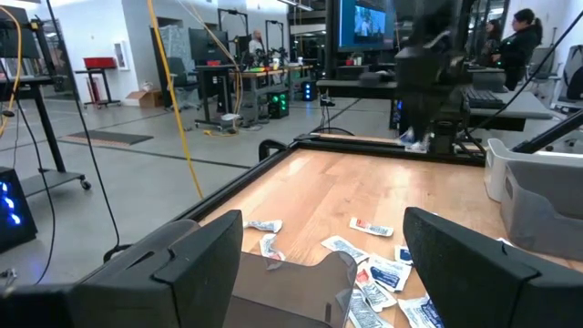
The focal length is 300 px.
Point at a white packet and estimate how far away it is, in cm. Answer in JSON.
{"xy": [337, 244], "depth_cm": 39.7}
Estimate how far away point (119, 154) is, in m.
3.544
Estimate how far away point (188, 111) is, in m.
5.404
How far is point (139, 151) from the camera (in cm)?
359.1
